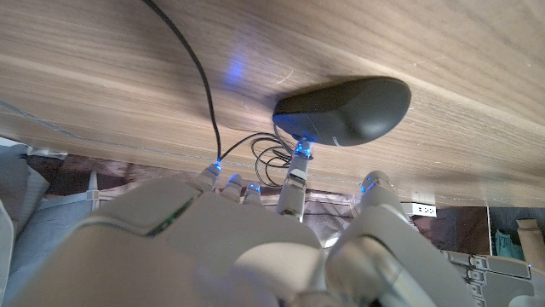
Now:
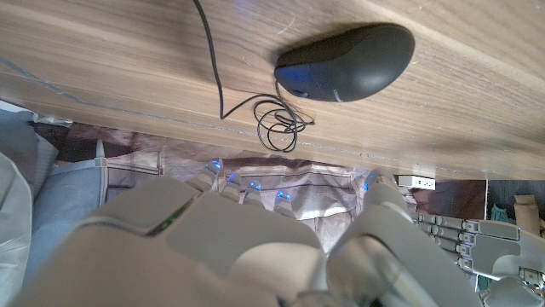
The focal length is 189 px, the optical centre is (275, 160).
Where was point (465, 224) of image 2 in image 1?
[473, 260]
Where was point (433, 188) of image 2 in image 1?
[434, 215]
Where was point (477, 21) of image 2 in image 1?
[470, 76]
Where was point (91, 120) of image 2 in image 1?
[86, 152]
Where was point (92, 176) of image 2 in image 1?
[82, 210]
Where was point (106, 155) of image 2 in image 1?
[99, 187]
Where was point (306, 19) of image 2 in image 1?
[304, 72]
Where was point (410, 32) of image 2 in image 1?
[406, 84]
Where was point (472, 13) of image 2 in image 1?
[465, 69]
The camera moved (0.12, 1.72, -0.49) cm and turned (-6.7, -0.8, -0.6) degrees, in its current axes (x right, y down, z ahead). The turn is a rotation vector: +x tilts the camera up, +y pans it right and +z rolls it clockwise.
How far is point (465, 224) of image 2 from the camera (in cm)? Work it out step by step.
In image 1: (473, 260)
Lens distortion: small, but non-square pixels can throw off triangulation
Depth ~ 35.5 cm
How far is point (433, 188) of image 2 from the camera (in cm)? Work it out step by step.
In image 1: (434, 215)
Lens distortion: small
With the camera's turn undone = (434, 215) rotated by (6.7, 0.8, 0.6) degrees = (434, 194)
Parallax in y = 194 - 188 = 6 px, too small to triangulate
Depth ~ 85.9 cm
